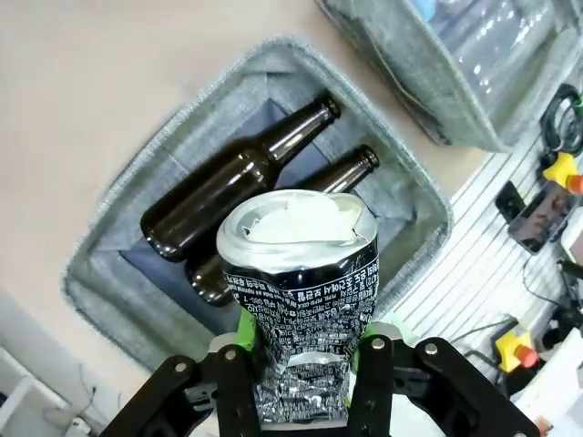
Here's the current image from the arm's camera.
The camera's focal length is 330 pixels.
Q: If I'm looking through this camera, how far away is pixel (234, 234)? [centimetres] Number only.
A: 11.2
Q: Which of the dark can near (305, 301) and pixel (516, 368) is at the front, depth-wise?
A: dark can near (305, 301)
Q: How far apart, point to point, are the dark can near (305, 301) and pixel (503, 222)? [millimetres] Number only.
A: 583
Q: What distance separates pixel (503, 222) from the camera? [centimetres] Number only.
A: 53.5
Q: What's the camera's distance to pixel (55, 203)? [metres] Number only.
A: 0.283
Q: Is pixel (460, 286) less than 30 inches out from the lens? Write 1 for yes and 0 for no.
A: 1
